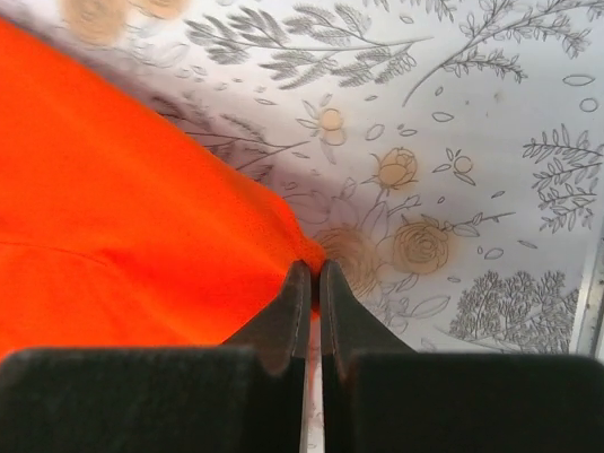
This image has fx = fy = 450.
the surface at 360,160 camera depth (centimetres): 20.8
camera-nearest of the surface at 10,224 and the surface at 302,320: surface at 302,320
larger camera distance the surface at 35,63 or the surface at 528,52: surface at 35,63
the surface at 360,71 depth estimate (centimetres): 19.8
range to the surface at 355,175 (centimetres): 21.1
